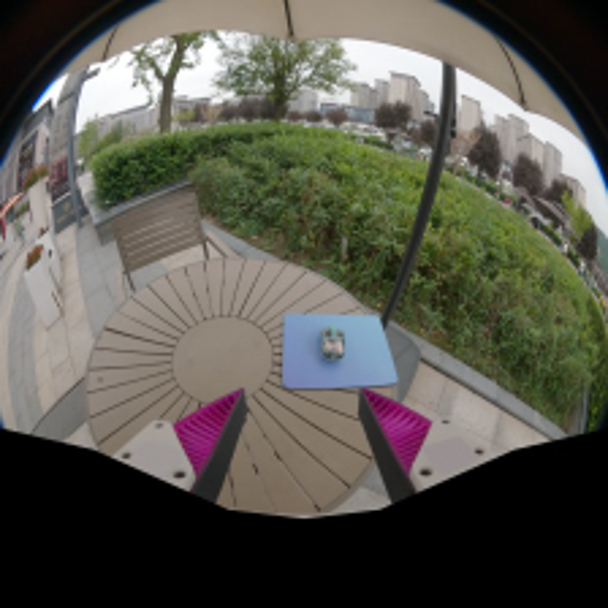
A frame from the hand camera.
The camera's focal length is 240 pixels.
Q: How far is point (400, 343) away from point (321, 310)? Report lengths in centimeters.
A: 98.9
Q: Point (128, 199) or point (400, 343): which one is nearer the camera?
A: point (400, 343)
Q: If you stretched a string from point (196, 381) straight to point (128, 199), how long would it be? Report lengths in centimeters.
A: 330.7
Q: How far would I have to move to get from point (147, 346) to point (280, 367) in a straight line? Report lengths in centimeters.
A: 34.3
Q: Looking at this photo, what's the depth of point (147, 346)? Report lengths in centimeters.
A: 49.5
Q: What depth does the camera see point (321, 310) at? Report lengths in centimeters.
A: 65.0
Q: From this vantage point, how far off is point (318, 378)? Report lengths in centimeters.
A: 48.9
